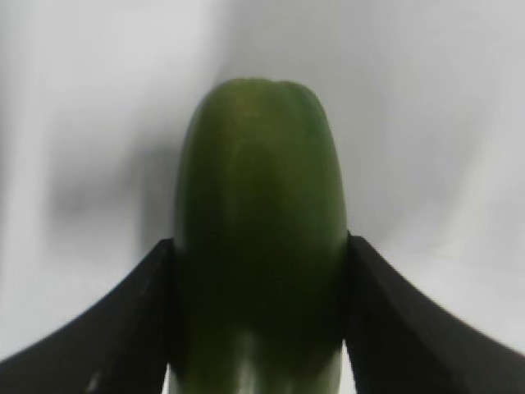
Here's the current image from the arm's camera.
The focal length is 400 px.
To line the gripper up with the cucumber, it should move 0 inches to the left and 1 inch up.
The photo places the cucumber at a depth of 4 inches.
